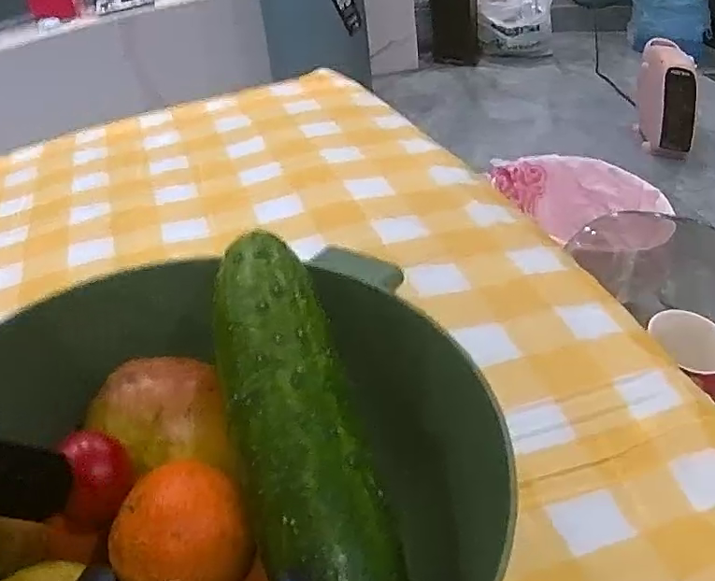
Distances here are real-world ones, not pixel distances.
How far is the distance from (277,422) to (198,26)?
1.689 metres

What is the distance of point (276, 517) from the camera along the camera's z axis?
175mm

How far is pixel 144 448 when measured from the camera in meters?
0.218

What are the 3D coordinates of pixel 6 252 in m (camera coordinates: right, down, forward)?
(-0.238, -0.032, 0.440)

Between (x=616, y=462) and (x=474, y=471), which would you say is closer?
(x=474, y=471)

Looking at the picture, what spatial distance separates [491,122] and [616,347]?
142.2 cm

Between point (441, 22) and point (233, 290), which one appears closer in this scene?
point (233, 290)

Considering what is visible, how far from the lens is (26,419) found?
0.239m

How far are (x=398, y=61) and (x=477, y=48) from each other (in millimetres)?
280

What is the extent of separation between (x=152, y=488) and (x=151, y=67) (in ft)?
5.542

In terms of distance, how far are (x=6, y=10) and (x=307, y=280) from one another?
1928 millimetres

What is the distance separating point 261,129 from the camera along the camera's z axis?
0.566 m

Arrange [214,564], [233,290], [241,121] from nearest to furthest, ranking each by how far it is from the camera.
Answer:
[214,564] → [233,290] → [241,121]

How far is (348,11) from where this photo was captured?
5.116ft

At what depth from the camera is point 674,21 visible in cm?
203.4

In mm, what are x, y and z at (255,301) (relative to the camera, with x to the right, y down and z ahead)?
(-31, 3, 212)

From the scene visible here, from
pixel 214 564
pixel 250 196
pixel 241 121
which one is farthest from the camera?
pixel 241 121

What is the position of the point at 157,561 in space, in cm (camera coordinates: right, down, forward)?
(-5.4, 7.4, 17.6)

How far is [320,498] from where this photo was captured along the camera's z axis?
174mm

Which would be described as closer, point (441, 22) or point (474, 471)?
point (474, 471)

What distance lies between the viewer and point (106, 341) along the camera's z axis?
254 mm

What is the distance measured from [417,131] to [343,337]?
342mm

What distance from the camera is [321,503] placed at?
6.81 inches
